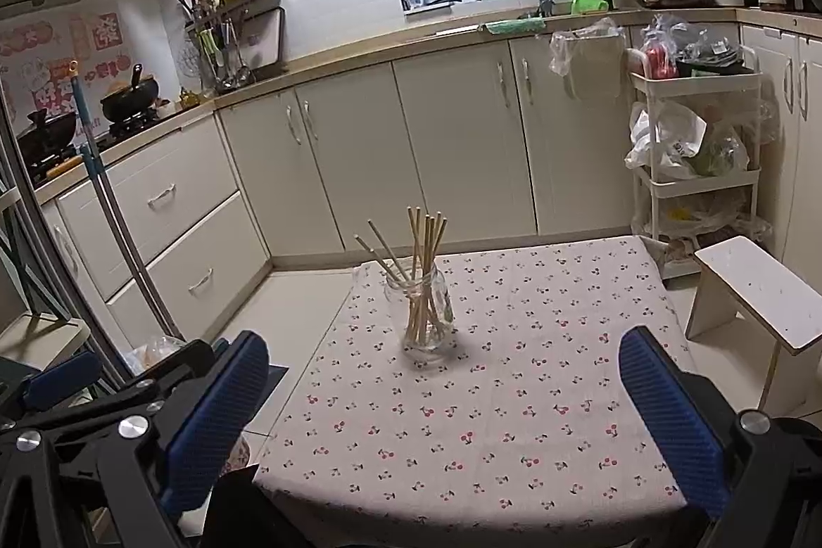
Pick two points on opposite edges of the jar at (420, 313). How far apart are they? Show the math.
Real span ~ 8.5 cm
Edge pixels: (391, 319), (451, 307)
Span in pixels = sqrt((451 - 391)**2 + (319 - 307)**2) = 61 px
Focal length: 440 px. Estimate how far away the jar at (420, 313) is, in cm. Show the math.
Distance from the camera = focal length * real span / span in pixels = 440 * 8.5 / 61 = 61.3 cm
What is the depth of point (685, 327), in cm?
103.6
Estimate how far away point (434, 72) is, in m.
1.308
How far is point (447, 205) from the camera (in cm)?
152.1
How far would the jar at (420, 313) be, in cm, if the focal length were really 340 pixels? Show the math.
Distance from the camera = focal length * real span / span in pixels = 340 * 8.5 / 61 = 47.4 cm
